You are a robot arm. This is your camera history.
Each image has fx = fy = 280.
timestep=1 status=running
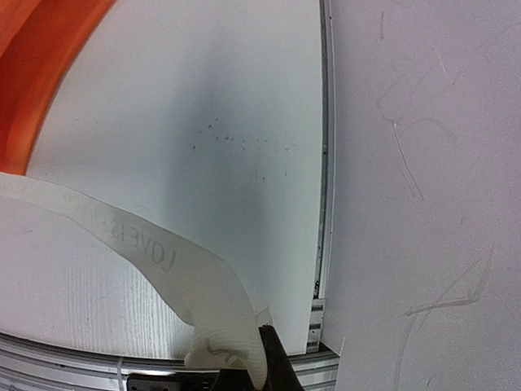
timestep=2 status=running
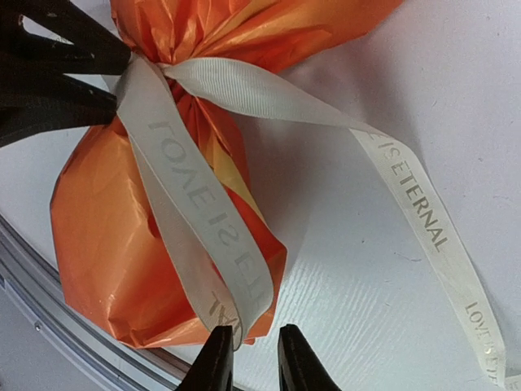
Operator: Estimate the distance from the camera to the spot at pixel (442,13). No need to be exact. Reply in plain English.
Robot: The image puts the spot at pixel (442,13) at a depth of 0.13 m.
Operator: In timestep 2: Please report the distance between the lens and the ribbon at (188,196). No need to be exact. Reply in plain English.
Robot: From where the picture was taken, the ribbon at (188,196) is about 0.09 m away.
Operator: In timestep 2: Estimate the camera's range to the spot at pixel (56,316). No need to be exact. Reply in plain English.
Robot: Measured from the camera, the spot at pixel (56,316) is 0.23 m away.
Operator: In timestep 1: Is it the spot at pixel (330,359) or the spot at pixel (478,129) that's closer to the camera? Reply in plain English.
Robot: The nearer to the camera, of the spot at pixel (330,359) and the spot at pixel (478,129), is the spot at pixel (478,129).
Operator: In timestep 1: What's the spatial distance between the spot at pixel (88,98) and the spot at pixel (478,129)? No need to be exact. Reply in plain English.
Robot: Taking depth into account, the spot at pixel (88,98) and the spot at pixel (478,129) are 0.42 m apart.
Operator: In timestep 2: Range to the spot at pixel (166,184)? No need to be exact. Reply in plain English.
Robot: The distance between the lens and the spot at pixel (166,184) is 0.09 m.
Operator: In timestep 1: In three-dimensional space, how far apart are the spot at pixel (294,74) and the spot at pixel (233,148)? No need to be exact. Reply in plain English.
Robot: Taking depth into account, the spot at pixel (294,74) and the spot at pixel (233,148) are 0.15 m apart.
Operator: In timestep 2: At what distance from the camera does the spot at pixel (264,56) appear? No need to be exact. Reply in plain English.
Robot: Relative to the camera, the spot at pixel (264,56) sits at a depth of 0.11 m.
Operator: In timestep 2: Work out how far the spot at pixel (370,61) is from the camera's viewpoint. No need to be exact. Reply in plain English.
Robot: The range from the camera to the spot at pixel (370,61) is 0.14 m.
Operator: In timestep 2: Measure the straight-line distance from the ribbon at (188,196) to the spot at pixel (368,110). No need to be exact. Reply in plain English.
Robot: The real-world distance between the ribbon at (188,196) and the spot at pixel (368,110) is approximately 0.11 m.
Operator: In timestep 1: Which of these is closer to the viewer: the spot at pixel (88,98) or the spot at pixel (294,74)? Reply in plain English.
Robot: Between the spot at pixel (294,74) and the spot at pixel (88,98), the nearer to the camera turns out to be the spot at pixel (88,98).
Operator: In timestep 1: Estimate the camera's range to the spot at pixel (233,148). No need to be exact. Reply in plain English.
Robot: The image puts the spot at pixel (233,148) at a depth of 0.35 m.
